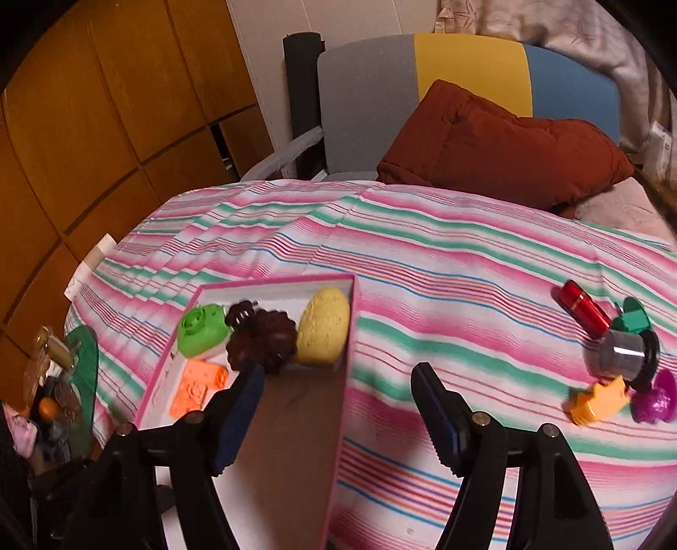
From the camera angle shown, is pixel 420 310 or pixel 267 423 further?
pixel 420 310

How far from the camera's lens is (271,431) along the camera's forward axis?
0.175m

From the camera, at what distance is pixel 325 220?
338 millimetres

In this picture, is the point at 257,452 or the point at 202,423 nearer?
the point at 202,423

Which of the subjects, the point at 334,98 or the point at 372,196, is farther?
the point at 334,98

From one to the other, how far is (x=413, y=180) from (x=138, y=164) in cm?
91.9

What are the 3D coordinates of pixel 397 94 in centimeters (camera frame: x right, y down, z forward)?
(19.8, -65.1, 64.3)

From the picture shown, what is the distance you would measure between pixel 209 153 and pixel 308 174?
46.5 centimetres

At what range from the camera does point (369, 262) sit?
0.276 m

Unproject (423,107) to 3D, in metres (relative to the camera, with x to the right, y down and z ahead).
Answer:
(0.166, -0.360, 0.383)

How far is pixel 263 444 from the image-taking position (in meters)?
0.168

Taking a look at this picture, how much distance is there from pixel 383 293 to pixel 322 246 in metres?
0.105

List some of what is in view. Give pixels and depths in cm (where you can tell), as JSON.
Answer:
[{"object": "red cylinder", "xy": [582, 306]}, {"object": "striped cloth", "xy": [444, 270], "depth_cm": 24.9}, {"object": "pink-rimmed tray", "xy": [345, 363]}]

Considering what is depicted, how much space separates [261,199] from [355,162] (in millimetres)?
572

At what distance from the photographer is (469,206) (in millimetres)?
320

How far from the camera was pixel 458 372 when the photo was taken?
177mm

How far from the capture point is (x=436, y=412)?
82 mm

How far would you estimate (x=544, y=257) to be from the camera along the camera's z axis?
9.20 inches
